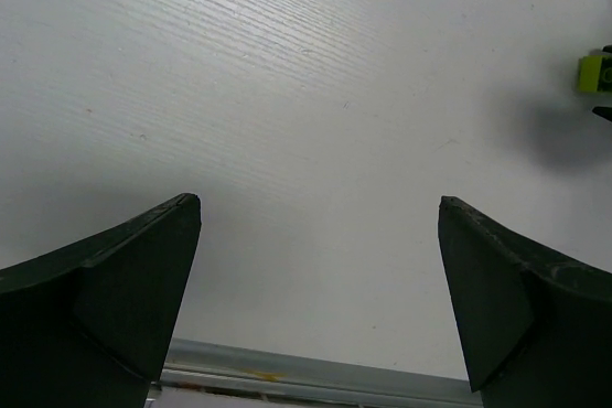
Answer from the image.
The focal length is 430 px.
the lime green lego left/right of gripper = right
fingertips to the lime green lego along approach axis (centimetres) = 22.1
